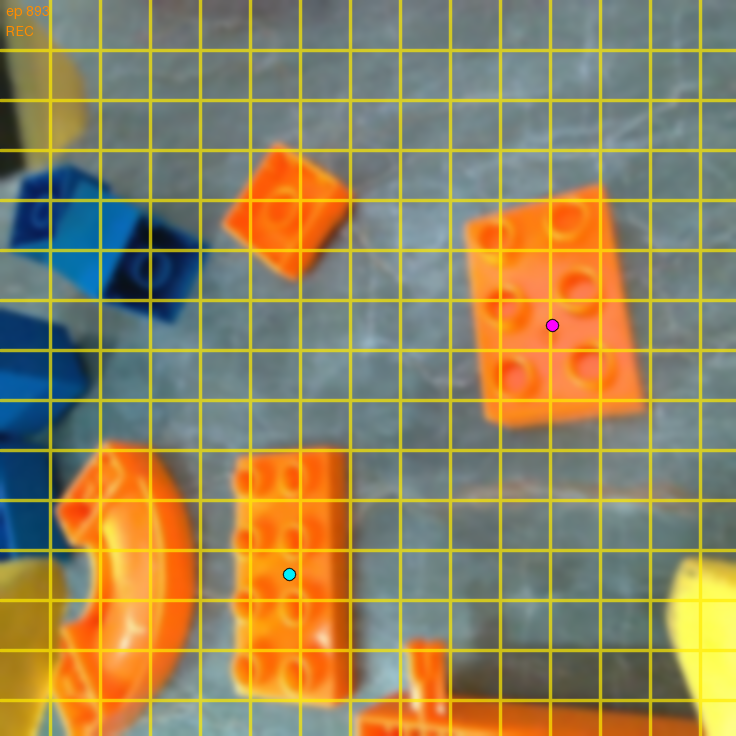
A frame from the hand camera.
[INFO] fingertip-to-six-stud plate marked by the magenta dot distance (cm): 7
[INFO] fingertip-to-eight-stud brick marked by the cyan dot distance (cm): 7
